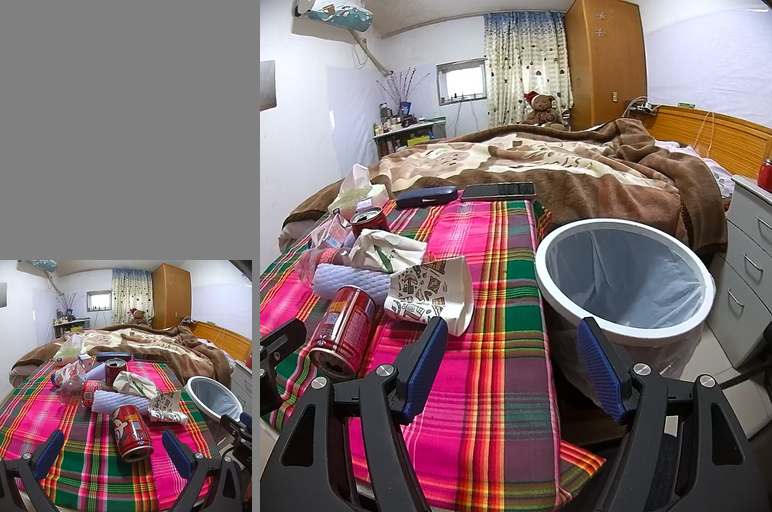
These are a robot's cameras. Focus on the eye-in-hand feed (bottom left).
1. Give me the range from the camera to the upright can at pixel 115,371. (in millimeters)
248 mm
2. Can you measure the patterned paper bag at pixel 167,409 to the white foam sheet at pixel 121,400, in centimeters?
10.1 cm
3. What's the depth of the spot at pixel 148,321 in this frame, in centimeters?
237.0 cm
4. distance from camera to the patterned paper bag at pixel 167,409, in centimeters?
23.4 cm
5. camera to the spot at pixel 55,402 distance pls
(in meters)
0.259 m
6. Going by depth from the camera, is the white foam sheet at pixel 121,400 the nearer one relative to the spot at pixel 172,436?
No
